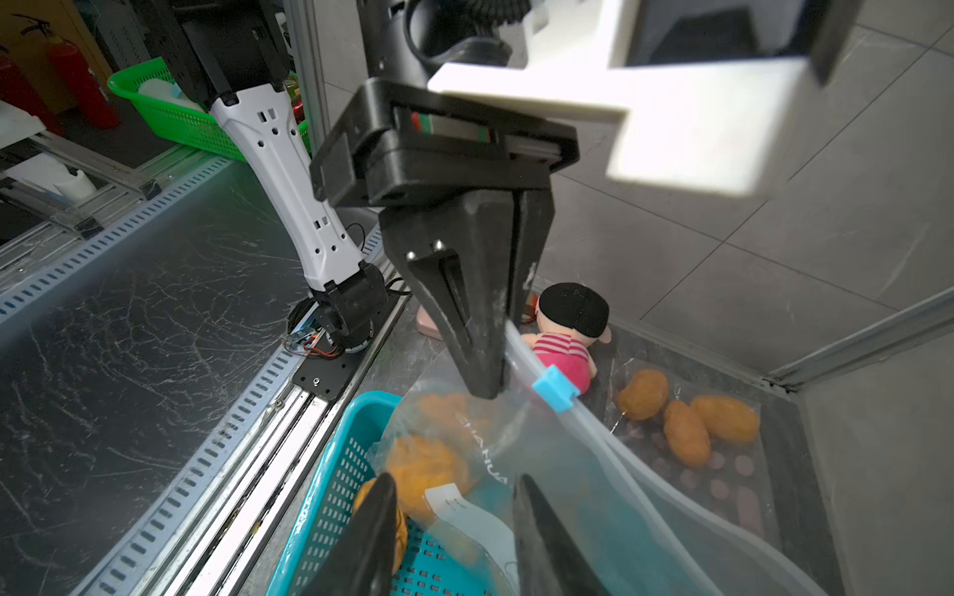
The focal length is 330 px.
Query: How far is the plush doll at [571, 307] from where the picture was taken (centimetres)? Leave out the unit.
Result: 53
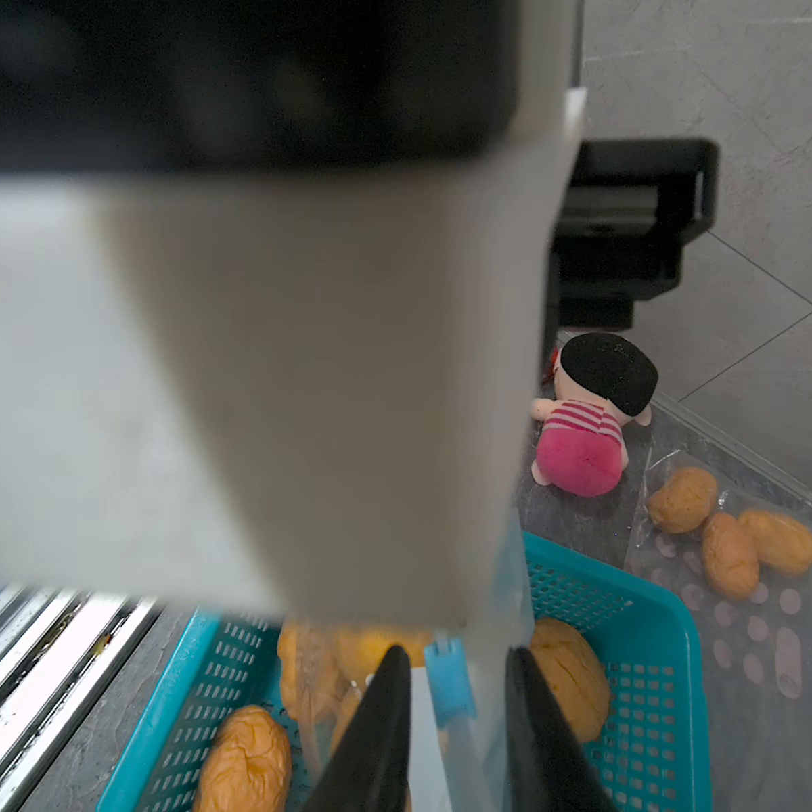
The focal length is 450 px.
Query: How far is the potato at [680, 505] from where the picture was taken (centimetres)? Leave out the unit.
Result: 49
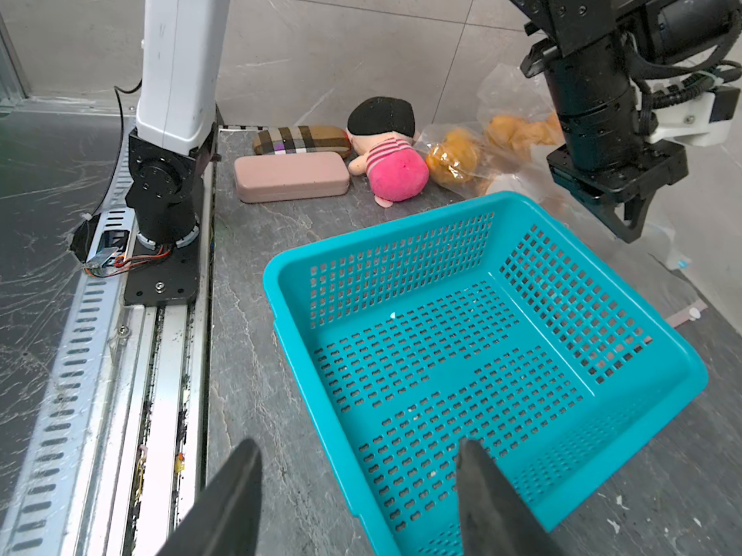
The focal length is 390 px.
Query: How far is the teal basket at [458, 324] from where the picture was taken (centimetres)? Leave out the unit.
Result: 47
